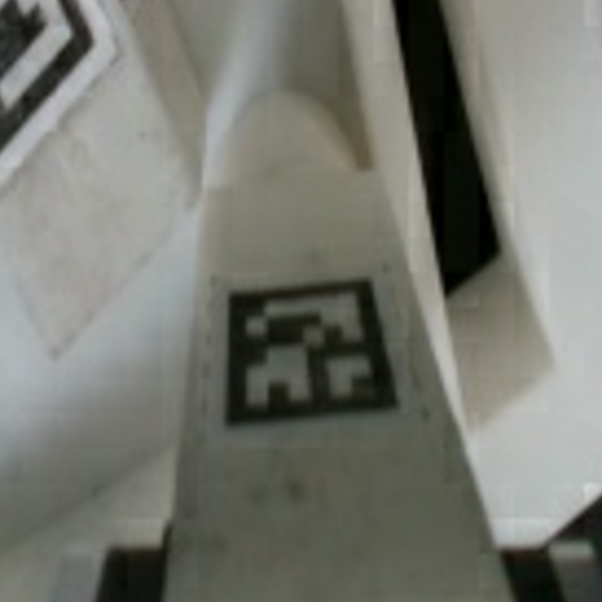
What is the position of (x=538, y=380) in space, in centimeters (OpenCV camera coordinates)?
(4.3, 0.8, 12.9)

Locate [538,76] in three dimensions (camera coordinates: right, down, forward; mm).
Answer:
(39, -21, 114)

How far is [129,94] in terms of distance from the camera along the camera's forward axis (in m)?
0.10

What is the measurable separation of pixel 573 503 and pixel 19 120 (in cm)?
10.7

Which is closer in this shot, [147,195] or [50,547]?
[147,195]

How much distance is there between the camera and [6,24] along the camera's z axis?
0.10 metres

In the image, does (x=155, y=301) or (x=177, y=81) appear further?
(x=155, y=301)

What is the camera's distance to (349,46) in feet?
0.45

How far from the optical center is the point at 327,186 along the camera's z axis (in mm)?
102

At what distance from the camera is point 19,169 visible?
10.6 centimetres

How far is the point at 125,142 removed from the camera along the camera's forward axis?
107 millimetres

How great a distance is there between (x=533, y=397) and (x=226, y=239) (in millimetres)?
65

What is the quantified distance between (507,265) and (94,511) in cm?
9.4

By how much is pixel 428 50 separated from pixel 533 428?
4.6 centimetres

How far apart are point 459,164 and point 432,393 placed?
0.08m

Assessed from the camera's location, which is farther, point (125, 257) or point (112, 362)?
point (112, 362)

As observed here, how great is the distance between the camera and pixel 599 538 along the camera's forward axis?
174mm

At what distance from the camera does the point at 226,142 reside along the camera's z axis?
0.444 ft

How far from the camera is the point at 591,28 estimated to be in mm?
112

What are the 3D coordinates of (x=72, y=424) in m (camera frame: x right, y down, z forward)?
(-0.050, 0.015, 0.153)
